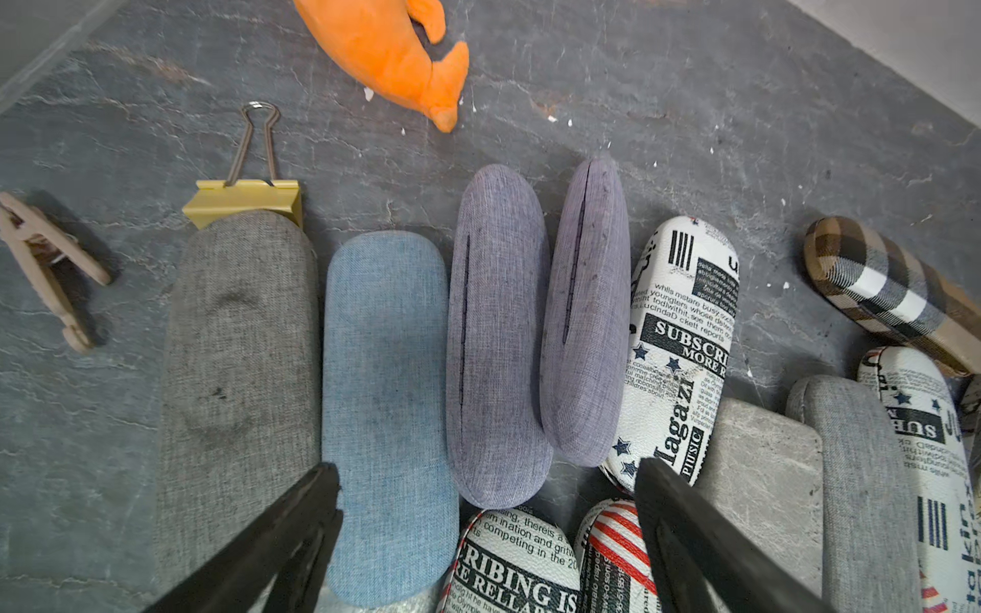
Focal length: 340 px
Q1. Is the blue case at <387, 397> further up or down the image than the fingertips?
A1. up

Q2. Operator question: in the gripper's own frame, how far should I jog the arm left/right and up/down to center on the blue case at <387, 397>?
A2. 4.7 cm to the left / 2.2 cm down

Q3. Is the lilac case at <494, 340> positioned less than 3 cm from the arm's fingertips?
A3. no

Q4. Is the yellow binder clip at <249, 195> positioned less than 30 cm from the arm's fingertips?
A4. yes

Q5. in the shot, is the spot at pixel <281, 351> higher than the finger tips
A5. yes

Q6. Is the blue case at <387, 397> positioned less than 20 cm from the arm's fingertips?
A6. yes

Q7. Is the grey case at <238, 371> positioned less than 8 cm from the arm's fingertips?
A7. no

